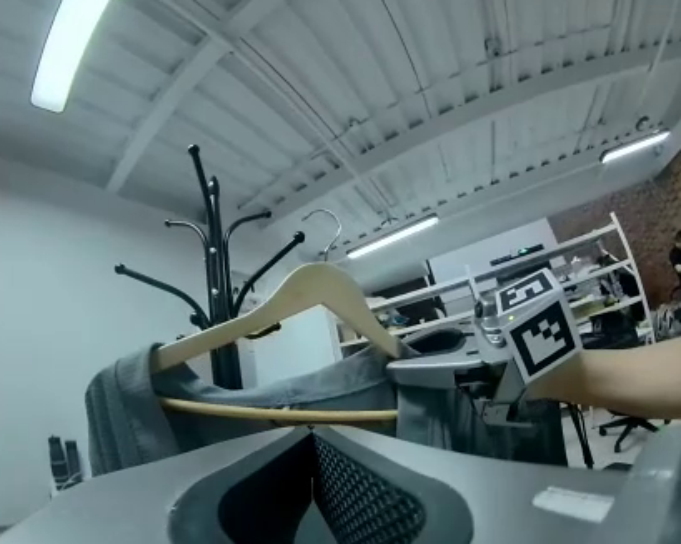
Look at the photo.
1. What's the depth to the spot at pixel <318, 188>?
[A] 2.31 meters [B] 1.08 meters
A
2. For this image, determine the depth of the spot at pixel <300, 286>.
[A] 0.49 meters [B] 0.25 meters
B
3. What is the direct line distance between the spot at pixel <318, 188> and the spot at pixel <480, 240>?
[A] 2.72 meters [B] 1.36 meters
A
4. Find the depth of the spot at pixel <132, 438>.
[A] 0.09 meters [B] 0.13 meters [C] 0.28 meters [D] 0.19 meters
B
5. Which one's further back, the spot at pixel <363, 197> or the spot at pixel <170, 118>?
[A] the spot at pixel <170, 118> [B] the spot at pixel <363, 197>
B
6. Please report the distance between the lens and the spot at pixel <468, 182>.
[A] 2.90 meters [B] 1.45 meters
A
